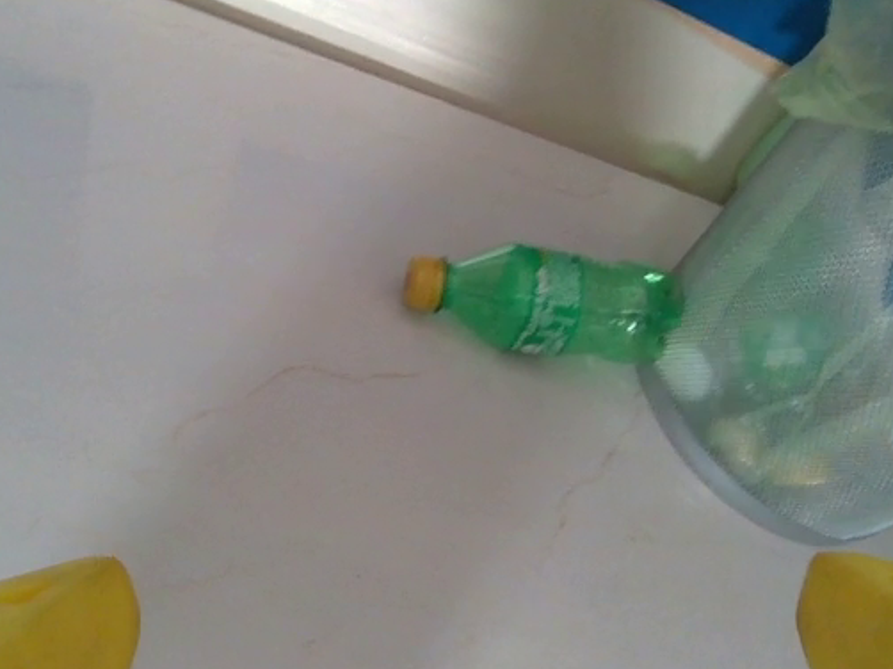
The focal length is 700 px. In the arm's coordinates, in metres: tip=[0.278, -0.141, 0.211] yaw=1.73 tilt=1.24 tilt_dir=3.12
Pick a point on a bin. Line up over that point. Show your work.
Bin: pixel (845, 349)
Spot straight below the gripper: below the image
Error right in the image ≈ 0.240 m
Error up in the image ≈ 0.185 m
Image right, in the arm's axes = (cos(yaw), sin(yaw)) = (cos(1.73), sin(1.73)) = (-0.159, 0.987)
Image up, in the arm's axes = (-sin(yaw), cos(yaw)) = (-0.987, -0.159)
Move = error right × image right + error up × image up = 0.240 × (-0.159, 0.987) + 0.185 × (-0.987, -0.159) = (-0.221, 0.207) m
Goal = tip + move = (0.278, -0.141) + (-0.221, 0.207) = (0.057, 0.066) m
Distance to move = √((-0.221)² + 0.207²) = 0.303 m
Lined up before moving (within 0.02 m)? 0.303 ≥ 0.02, so no
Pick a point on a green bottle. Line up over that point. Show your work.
Green bottle: pixel (543, 303)
Spot straight below the gripper: below the image
Error right in the image ≈ 0.118 m
Error up in the image ≈ 0.231 m
Image right, in the arm's axes = (cos(yaw), sin(yaw)) = (cos(1.73), sin(1.73)) = (-0.159, 0.987)
Image up, in the arm's axes = (-sin(yaw), cos(yaw)) = (-0.987, -0.159)
Move = error right × image right + error up × image up = 0.118 × (-0.159, 0.987) + 0.231 × (-0.987, -0.159) = (-0.247, 0.080) m
Goal = tip + move = (0.278, -0.141) + (-0.247, 0.080) = (0.031, -0.061) m
Distance to move = √((-0.247)² + 0.080²) = 0.260 m
Lined up before moving (within 0.02 m)? 0.260 ≥ 0.02, so no
